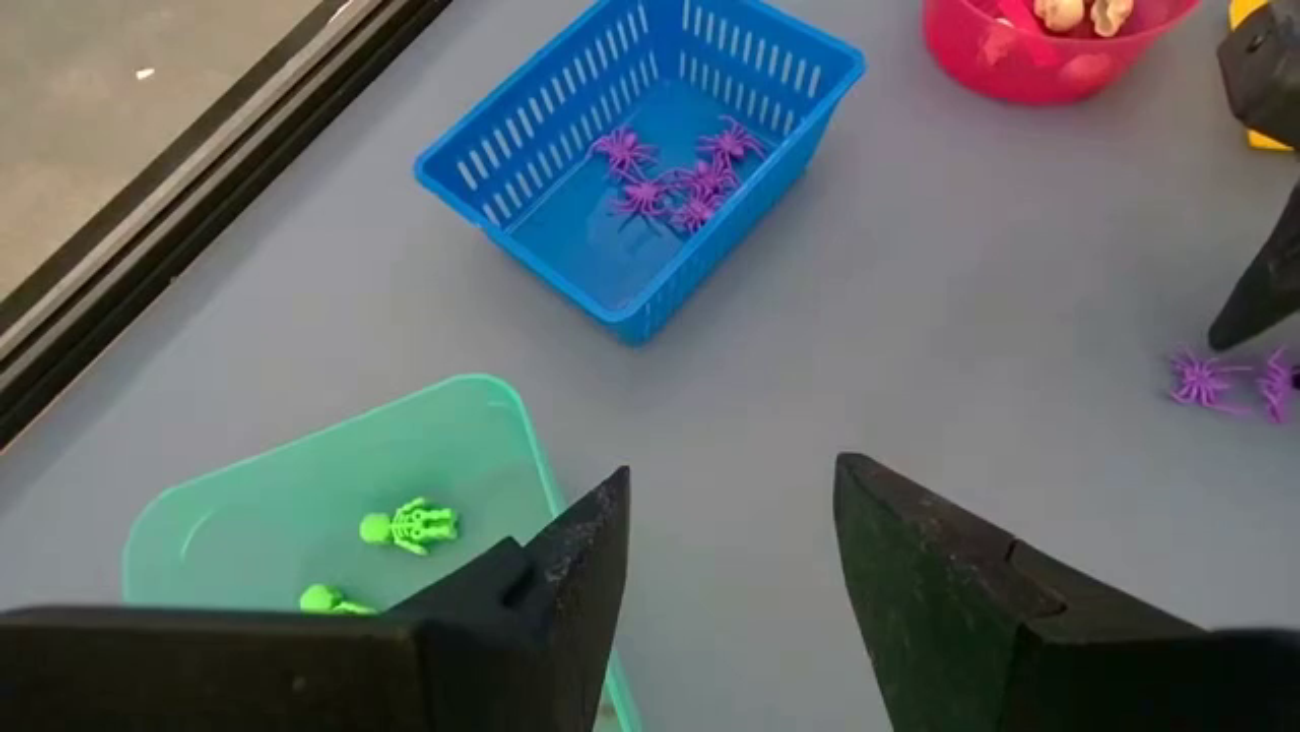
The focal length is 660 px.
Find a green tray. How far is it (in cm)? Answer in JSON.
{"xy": [246, 535], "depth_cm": 22.8}
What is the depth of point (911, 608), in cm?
7.8
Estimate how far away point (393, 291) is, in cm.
30.1
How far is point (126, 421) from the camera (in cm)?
28.6
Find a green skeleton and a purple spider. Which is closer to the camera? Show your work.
Green skeleton: at (421, 525), depth ≈ 24.2 cm
Purple spider: at (734, 143), depth ≈ 31.0 cm
Depths: 24.2 < 31.0
Closer to the camera: green skeleton
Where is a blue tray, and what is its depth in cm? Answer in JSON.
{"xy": [665, 64], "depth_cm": 32.2}
